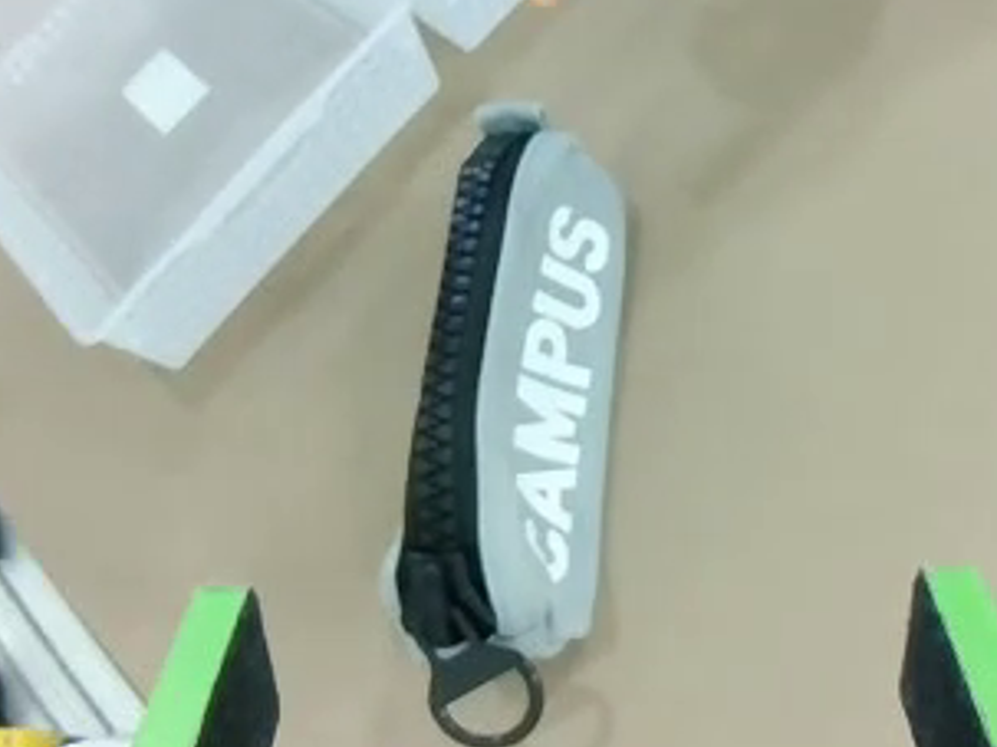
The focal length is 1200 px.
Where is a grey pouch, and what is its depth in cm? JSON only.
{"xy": [491, 570], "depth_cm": 40.7}
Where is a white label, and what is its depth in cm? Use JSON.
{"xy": [162, 87], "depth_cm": 63.3}
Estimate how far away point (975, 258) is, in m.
0.48
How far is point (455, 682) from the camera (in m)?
0.40
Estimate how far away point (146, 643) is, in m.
0.51
